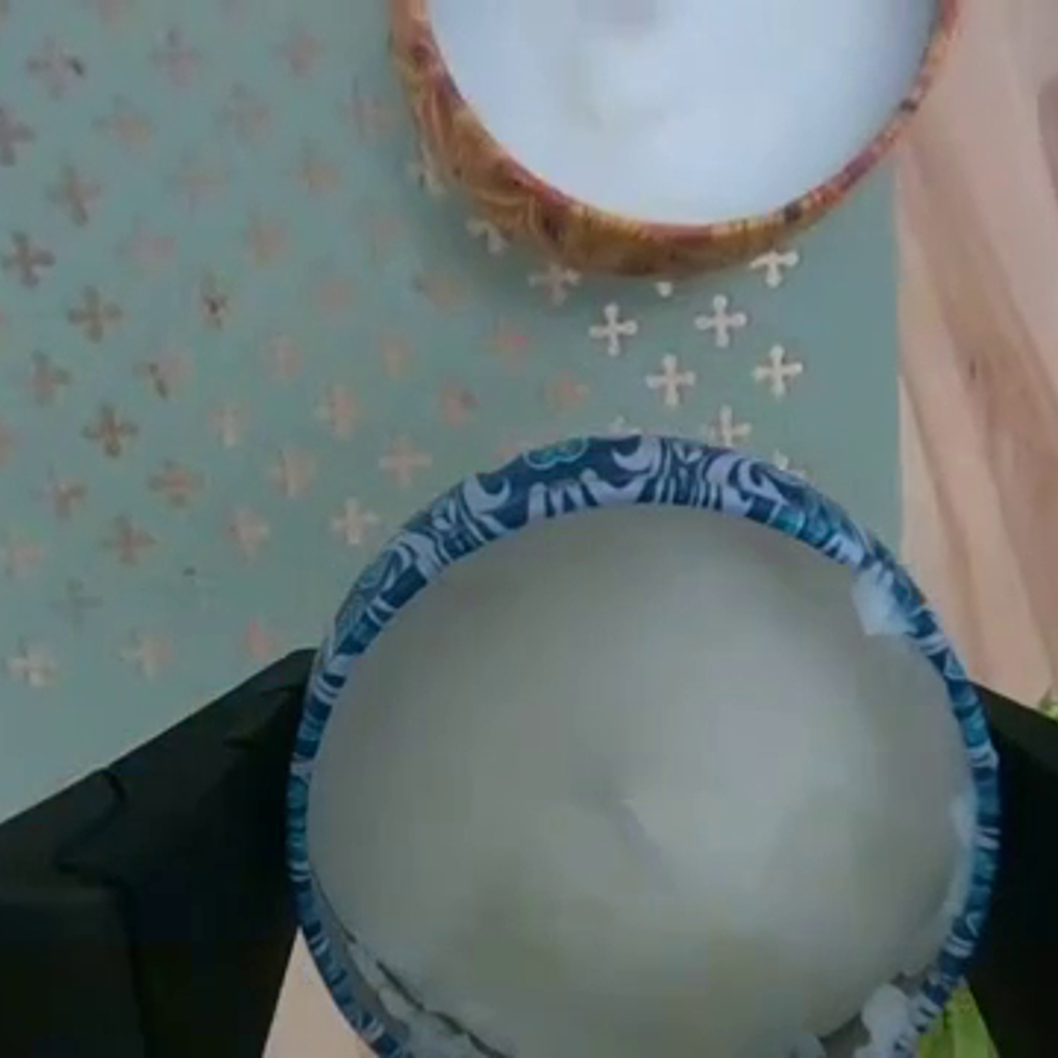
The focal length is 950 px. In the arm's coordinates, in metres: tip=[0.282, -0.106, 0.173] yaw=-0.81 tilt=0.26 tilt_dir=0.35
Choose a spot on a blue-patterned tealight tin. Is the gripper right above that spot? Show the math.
Blue-patterned tealight tin: pixel (601, 471)
Where the gripper would land: (614, 695)
Offset right in the image ≈ -0.007 m
Offset up in the image ≈ 0.027 m
Image right, in the arm's axes = (cos(yaw), sin(yaw)) = (cos(-0.81), sin(-0.81)) = (0.689, -0.724)
Image up, in the arm's axes = (-sin(yaw), cos(yaw)) = (0.724, 0.689)
Move = offset right × image right + offset up × image up = -0.007 × (0.689, -0.724) + 0.027 × (0.724, 0.689) = (0.015, 0.024) m
Goal = tip + move = (0.282, -0.106) + (0.015, 0.024) = (0.297, -0.082) m
Distance to move = √(0.015² + 0.024²) = 0.028 m
Lined up (within 0.02 m)? 0.028 ≥ 0.02, so no
